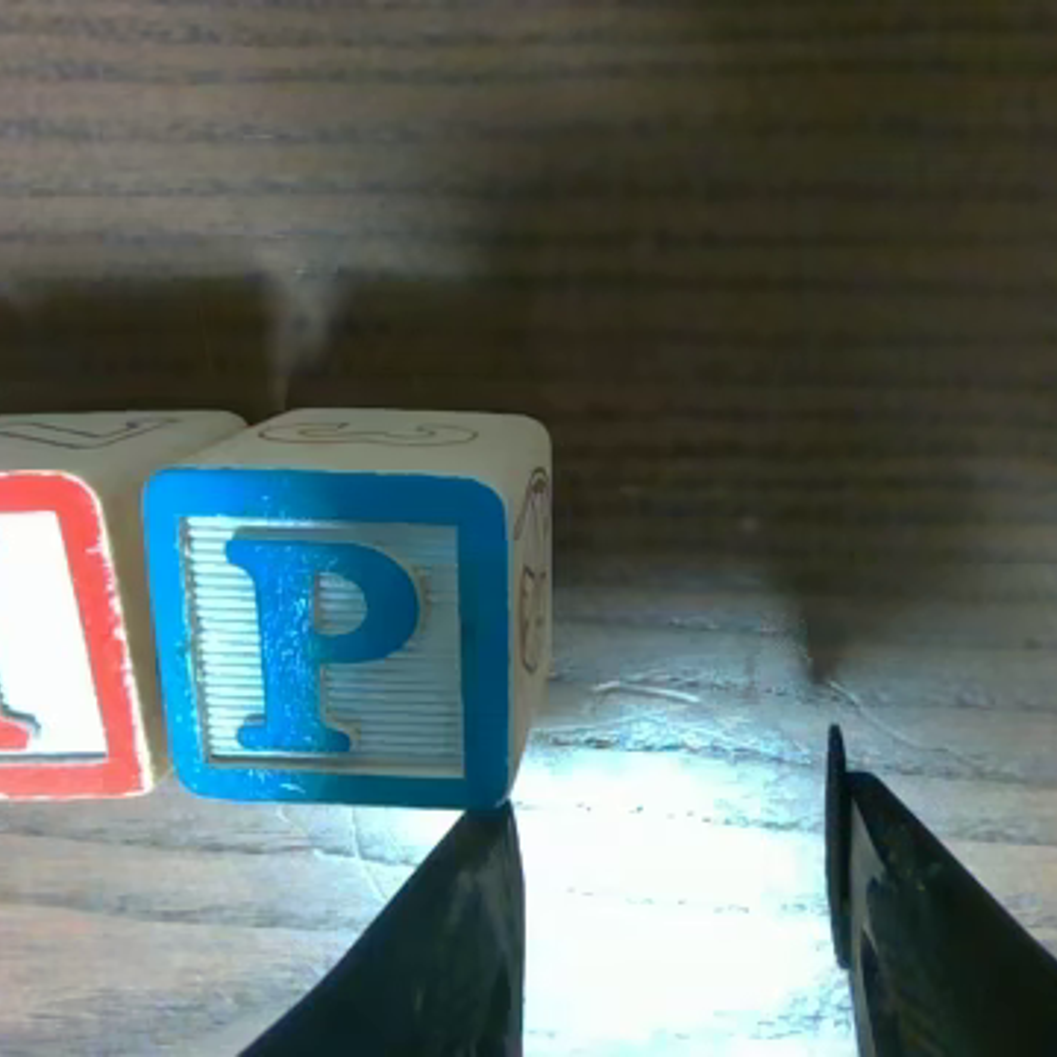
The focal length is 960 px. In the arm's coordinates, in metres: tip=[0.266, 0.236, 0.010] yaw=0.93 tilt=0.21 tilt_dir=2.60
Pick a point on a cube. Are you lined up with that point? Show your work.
Cube: at (350, 527)
Going straight down, the gripper lands at: (661, 774)
Offset right in the picture ≈ -0.024 m
Offset up in the picture ≈ 0.038 m
Picture right, in the arm's axes = (cos(yaw), sin(yaw)) = (cos(0.93), sin(0.93)) = (0.598, 0.802)
Picture up, in the arm's axes = (-sin(yaw), cos(yaw)) = (-0.802, 0.598)
Move = offset right × picture right + offset up × picture up = -0.024 × (0.598, 0.802) + 0.038 × (-0.802, 0.598) = (-0.045, 0.003) m
Goal = tip + move = (0.266, 0.236) + (-0.045, 0.003) = (0.221, 0.239) m
Length of the move = √((-0.045)² + 0.003²) = 0.045 m
Lined up (within 0.02 m)? 0.045 ≥ 0.02, so no
